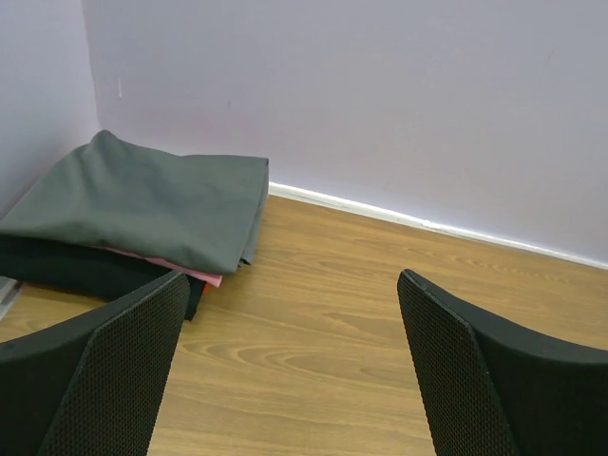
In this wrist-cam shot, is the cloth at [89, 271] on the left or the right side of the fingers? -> left
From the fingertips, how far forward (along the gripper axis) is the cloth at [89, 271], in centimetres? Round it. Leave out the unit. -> 15
